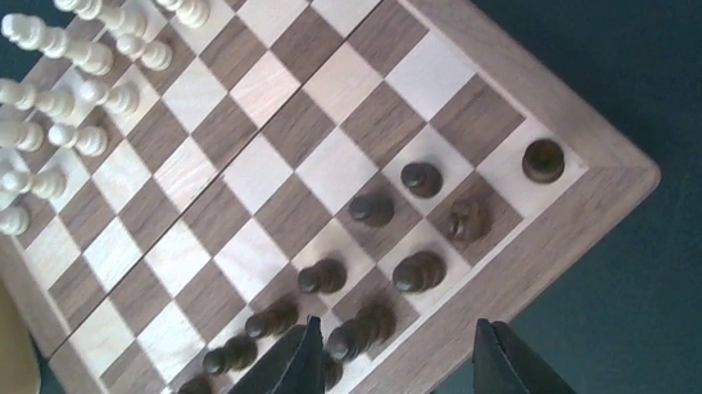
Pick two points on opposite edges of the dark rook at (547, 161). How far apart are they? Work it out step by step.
Real size ≈ 1.4 cm
Endpoints: (522, 161), (564, 161)
Size in pixels = 564 - 522 = 42 px
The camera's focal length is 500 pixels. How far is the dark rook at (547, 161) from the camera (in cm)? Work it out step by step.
Depth = focal length · real size / size in pixels = 500 · 1.4 / 42 = 16.7 cm
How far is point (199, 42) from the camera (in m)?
0.267
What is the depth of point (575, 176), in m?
0.206
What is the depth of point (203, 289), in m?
0.250
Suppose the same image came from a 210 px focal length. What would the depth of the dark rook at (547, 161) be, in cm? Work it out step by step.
Depth = focal length · real size / size in pixels = 210 · 1.4 / 42 = 7.0 cm
